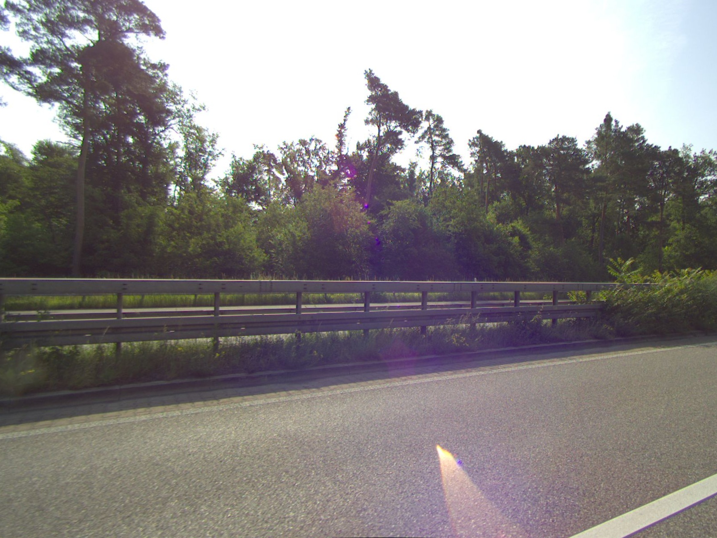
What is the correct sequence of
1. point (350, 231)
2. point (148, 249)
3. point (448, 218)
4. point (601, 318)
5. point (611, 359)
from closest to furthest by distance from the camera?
1. point (611, 359)
2. point (601, 318)
3. point (148, 249)
4. point (350, 231)
5. point (448, 218)

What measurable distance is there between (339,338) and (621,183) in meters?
55.0

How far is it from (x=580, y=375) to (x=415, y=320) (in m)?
3.07

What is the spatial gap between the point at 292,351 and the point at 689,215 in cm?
7579

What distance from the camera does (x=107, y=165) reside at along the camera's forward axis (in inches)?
1464

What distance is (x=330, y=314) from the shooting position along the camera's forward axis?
757cm

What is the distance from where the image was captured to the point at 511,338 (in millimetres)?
8629

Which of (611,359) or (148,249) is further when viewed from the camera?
(148,249)

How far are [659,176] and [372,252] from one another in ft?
141

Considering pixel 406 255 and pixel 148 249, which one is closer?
pixel 148 249

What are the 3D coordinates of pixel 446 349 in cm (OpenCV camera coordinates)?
(157, 137, 775)

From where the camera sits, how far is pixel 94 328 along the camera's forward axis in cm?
615

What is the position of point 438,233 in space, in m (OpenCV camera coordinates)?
(7.47, -3.15, 40.45)

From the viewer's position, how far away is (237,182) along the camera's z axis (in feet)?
215

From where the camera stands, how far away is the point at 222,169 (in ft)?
216

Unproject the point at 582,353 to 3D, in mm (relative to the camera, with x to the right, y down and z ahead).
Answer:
(4384, 1582, 8357)

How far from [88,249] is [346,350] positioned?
2952 centimetres

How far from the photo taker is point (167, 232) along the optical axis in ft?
113

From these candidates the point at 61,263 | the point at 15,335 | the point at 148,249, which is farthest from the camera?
the point at 148,249

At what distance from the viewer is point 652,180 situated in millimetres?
54846

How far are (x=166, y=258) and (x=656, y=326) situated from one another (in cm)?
3117

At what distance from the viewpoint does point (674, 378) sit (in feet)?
20.6

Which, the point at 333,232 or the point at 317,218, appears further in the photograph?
the point at 317,218
